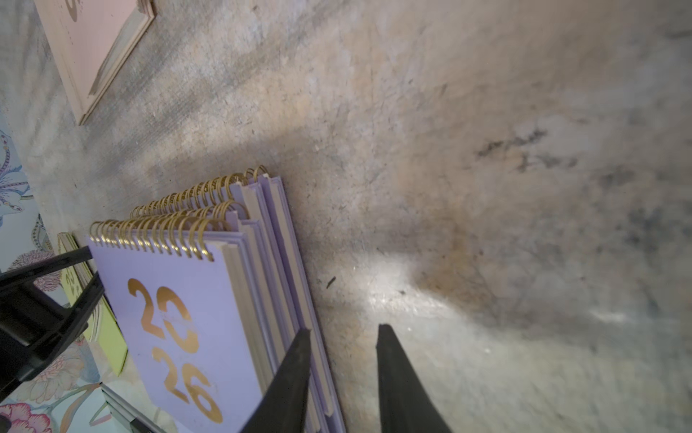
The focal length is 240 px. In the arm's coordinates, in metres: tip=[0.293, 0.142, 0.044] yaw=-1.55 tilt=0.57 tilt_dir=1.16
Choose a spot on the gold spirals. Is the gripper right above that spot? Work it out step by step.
Gold spirals: pixel (181, 224)
Going straight down, the gripper lands at: (373, 299)
Offset right in the picture ≈ -0.084 m
Offset up in the picture ≈ 0.035 m
Picture right, in the arm's axes = (cos(yaw), sin(yaw)) = (cos(-1.55), sin(-1.55)) = (0.021, -1.000)
Picture up, in the arm's axes = (-sin(yaw), cos(yaw)) = (1.000, 0.021)
Move = offset right × picture right + offset up × picture up = -0.084 × (0.021, -1.000) + 0.035 × (1.000, 0.021) = (0.033, 0.085) m
Target = tip + move = (0.293, 0.142) + (0.033, 0.085) = (0.326, 0.227) m
Distance to move = √(0.033² + 0.085²) = 0.091 m
Lined up (within 0.02 m)? 0.091 ≥ 0.02, so no
